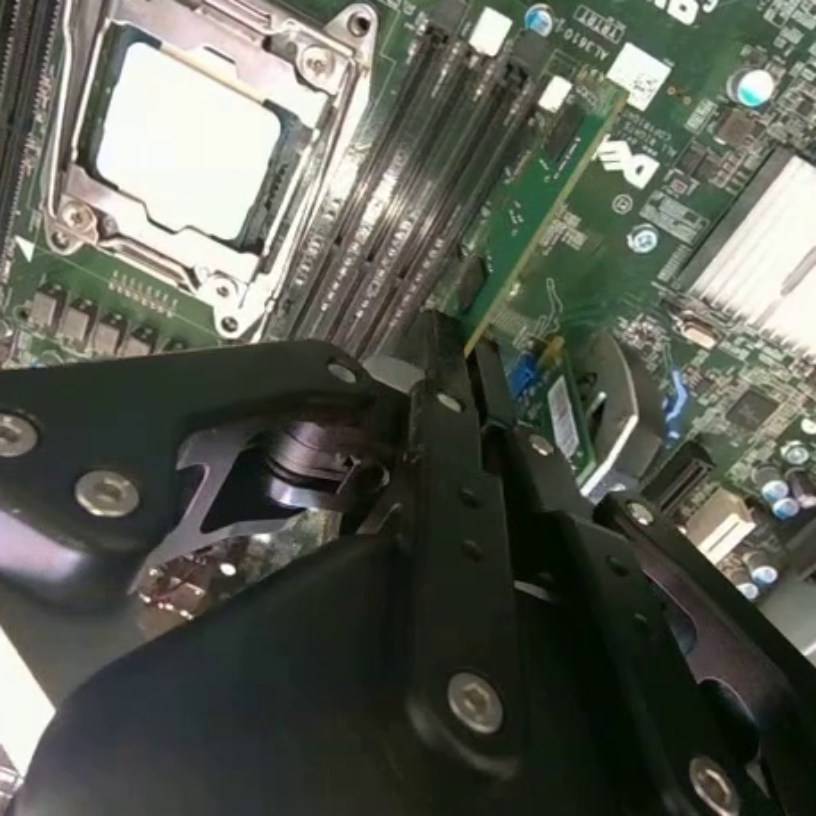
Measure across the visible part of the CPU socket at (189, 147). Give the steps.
Real size ≈ 7.7 cm
Endpoints: (51, 118), (327, 177)
Size in the image = √((327 - 51)² + (177 - 118)²) = 282 px
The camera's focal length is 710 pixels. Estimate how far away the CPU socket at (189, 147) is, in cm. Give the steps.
Distance from the camera = focal length · real size / size in the image = 710 · 7.7 / 282 = 19.4 cm
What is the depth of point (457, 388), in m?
0.136
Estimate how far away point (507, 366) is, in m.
0.218
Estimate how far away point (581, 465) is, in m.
0.152
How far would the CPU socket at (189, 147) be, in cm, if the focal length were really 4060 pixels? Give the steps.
Distance from the camera = focal length · real size / size in the image = 4060 · 7.7 / 282 = 110.9 cm
